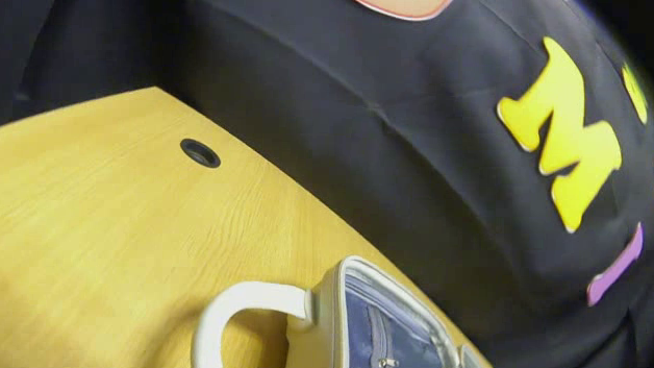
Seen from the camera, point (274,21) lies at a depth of 417 millimetres.
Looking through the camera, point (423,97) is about 475 millimetres away.
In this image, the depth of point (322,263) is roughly 361 millimetres.
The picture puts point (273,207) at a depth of 373 millimetres.
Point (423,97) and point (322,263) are 315 millimetres apart.
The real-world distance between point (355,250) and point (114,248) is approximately 359 millimetres.
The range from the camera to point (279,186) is 441 millimetres.
